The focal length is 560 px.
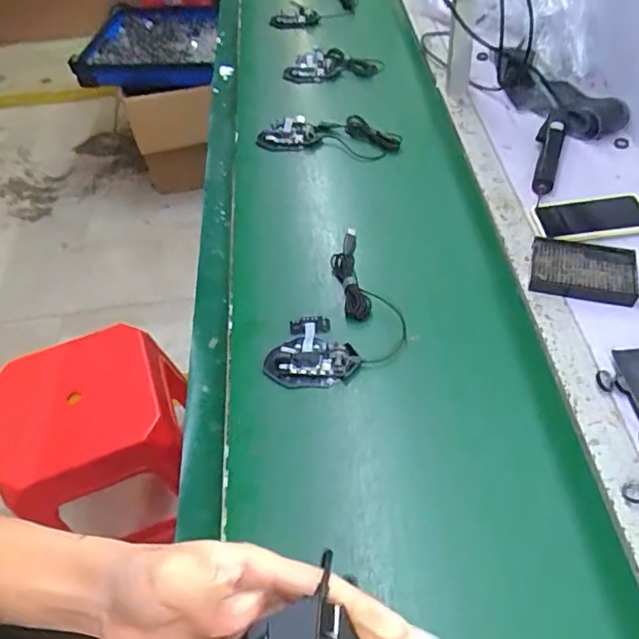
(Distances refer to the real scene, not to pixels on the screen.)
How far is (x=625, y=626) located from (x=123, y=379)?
0.830m

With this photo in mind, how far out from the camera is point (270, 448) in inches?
25.76

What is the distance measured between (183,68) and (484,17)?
3.095ft

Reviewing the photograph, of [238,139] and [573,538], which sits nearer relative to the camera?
[573,538]

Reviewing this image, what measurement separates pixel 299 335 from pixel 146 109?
1315mm

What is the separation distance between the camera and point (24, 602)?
0.310 meters

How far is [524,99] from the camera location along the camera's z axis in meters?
0.983

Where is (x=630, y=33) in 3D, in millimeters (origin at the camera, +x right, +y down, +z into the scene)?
(502, -460, 876)

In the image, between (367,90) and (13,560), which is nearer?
(13,560)

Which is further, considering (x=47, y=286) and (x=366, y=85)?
(x=47, y=286)

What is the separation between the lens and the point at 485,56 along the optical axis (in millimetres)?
1055

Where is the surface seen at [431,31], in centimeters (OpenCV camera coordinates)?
(23.8, -61.1, 117.3)

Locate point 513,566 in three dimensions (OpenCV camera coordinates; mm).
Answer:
(222, 282, 622)

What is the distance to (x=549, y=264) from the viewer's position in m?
0.745

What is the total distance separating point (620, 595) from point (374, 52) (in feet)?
3.303

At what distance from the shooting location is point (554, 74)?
1028 mm

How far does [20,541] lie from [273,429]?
1.164 feet

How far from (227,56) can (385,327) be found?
83.9cm

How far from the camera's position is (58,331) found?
5.595ft

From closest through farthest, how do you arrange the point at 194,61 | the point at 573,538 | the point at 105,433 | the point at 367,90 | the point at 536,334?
the point at 573,538 → the point at 536,334 → the point at 105,433 → the point at 367,90 → the point at 194,61

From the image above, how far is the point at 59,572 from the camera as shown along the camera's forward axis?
1.003 feet

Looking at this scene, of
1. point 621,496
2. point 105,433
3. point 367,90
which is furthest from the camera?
point 367,90

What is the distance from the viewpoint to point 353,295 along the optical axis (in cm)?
74.4
